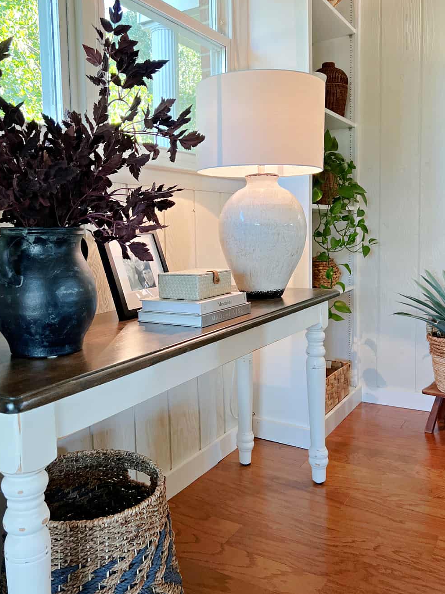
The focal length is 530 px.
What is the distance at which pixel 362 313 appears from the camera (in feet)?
9.30

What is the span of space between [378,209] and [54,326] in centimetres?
219

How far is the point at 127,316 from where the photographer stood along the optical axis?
52.7 inches

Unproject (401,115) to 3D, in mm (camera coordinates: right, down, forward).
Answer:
(890, -904, 2618)

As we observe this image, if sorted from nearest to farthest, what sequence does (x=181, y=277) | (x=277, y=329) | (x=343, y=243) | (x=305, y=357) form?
(x=181, y=277) → (x=277, y=329) → (x=305, y=357) → (x=343, y=243)

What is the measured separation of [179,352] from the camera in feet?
3.31

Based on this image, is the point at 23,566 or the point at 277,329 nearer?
the point at 23,566

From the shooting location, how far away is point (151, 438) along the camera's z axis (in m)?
1.70

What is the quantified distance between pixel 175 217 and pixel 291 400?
934 millimetres

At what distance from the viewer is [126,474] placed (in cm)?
133

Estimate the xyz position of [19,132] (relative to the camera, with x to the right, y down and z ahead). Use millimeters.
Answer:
(-342, -277, 876)

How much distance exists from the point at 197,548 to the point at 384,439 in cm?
108

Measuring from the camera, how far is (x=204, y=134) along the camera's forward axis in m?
1.60

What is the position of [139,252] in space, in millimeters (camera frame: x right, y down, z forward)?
(-158, -84, 997)

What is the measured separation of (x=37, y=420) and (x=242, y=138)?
104 centimetres

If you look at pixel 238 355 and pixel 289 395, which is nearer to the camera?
pixel 238 355

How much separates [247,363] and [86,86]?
113cm

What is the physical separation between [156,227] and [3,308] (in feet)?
1.07

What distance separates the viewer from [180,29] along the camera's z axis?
5.99ft

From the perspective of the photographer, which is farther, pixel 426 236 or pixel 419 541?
pixel 426 236

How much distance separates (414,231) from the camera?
266 cm

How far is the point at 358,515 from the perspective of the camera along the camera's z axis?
5.50 ft

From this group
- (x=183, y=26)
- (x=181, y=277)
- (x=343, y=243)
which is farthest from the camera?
(x=343, y=243)
